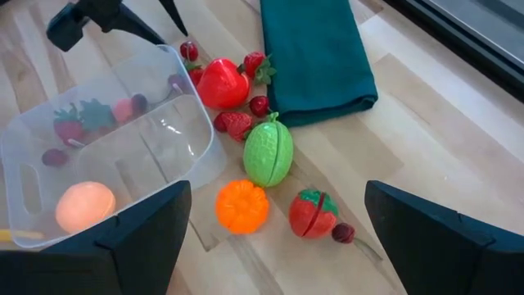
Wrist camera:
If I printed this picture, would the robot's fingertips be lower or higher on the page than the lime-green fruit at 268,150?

lower

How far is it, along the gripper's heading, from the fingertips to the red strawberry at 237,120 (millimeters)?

approximately 187mm

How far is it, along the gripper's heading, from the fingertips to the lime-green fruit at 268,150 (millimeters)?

approximately 144mm

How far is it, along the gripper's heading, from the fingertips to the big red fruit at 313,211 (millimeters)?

approximately 105mm

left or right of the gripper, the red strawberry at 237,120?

left

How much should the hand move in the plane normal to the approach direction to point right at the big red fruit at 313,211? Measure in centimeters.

3.6cm to the right, then 8.1cm down

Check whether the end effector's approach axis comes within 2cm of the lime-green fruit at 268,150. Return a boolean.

false

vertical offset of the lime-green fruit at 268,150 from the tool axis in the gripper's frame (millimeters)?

38mm down

